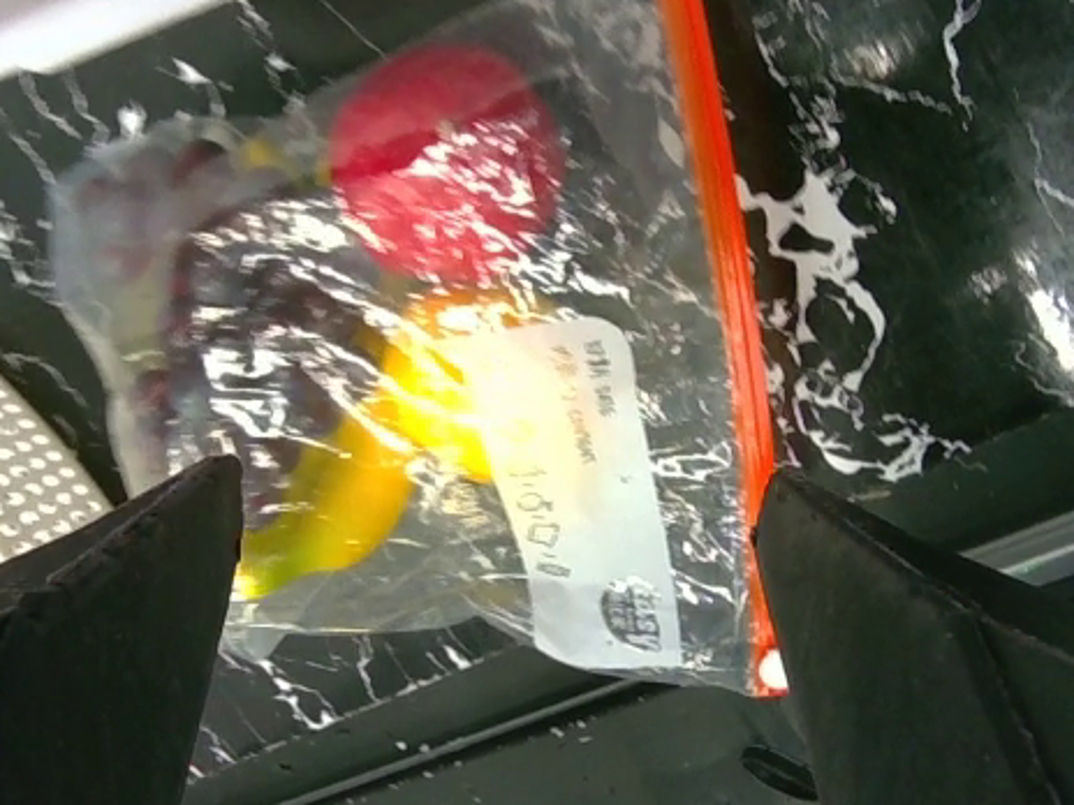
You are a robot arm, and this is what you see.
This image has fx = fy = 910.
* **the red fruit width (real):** 6.8 cm.
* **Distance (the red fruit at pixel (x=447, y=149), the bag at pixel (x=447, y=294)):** 4.5 cm.
